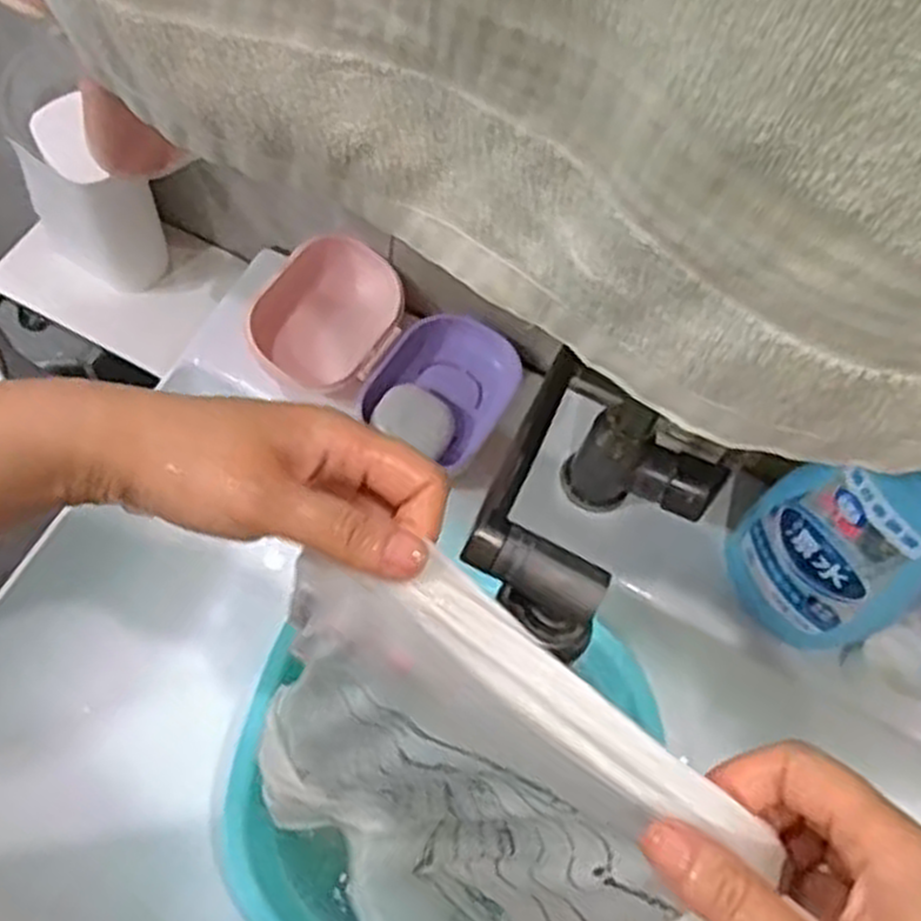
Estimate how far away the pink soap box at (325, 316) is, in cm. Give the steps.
Edges: (373, 250), (280, 380)
Real size ≈ 11.9 cm
Size in pixels = √((373 − 280)² + (380 − 250)²) = 160 px
Focal length ≈ 920 px
Depth = focal length × real size / size in pixels = 920 × 11.9 / 160 = 68.4 cm
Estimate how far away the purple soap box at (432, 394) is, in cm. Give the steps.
Edges: (487, 325), (412, 447)
Real size ≈ 10.4 cm
Size in pixels = √((487 − 412)² + (447 − 325)²) = 143 px
Depth = focal length × real size / size in pixels = 920 × 10.4 / 143 = 66.9 cm
